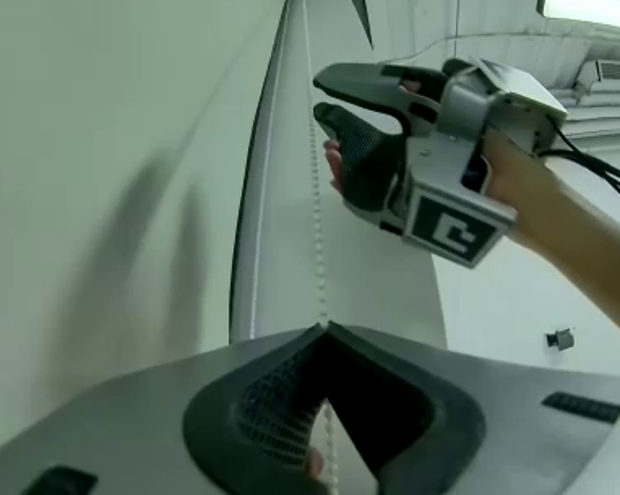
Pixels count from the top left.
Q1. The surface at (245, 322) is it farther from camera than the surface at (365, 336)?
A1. Yes

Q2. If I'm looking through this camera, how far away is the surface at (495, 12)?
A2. The camera is 93.4 centimetres from the surface at (495, 12).

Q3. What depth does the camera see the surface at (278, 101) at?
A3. 42.0 centimetres.

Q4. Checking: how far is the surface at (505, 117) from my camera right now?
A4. It's 12.5 centimetres away.

